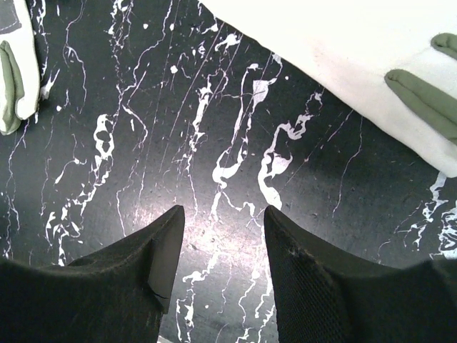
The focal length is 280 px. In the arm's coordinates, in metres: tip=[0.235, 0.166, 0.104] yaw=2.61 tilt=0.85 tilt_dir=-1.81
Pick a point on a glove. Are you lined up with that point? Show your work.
Glove: at (19, 74)
Spot straight below the gripper: (259, 191)
Offset right in the image ≈ -0.250 m
Offset up in the image ≈ 0.113 m
Image right, in the arm's axes = (cos(yaw), sin(yaw)) = (cos(2.61), sin(2.61)) = (-0.862, 0.507)
Image up, in the arm's axes = (-sin(yaw), cos(yaw)) = (-0.507, -0.862)
Move = offset right × image right + offset up × image up = -0.250 × (-0.862, 0.507) + 0.113 × (-0.507, -0.862) = (0.158, -0.224) m
New position = tip + move = (0.235, 0.166) + (0.158, -0.224) = (0.393, -0.058) m
Length of the move = √(0.158² + (-0.224)²) = 0.274 m
Lined up (within 0.02 m)? 0.274 ≥ 0.02, so no
